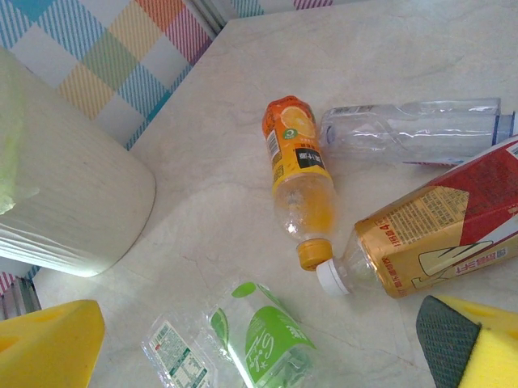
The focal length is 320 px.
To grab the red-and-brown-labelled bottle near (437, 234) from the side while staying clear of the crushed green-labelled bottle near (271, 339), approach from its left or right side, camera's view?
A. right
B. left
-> A
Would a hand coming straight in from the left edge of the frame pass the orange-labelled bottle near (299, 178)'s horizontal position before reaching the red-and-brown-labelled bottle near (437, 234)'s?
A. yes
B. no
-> A
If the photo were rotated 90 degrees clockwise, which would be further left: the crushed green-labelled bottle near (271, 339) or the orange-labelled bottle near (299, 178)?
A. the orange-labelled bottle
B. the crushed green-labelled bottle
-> B
